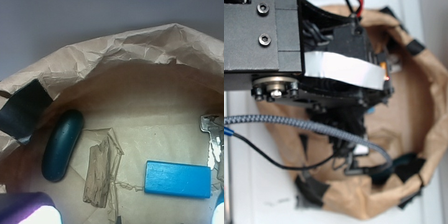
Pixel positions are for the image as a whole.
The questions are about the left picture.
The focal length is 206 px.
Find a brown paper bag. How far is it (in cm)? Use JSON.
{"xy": [147, 50], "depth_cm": 14.7}
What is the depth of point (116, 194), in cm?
20.3
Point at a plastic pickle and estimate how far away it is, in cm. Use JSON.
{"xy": [62, 145], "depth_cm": 20.1}
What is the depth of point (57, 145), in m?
0.201
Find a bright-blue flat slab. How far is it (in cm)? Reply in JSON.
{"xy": [177, 178], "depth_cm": 19.4}
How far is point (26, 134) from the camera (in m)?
0.132
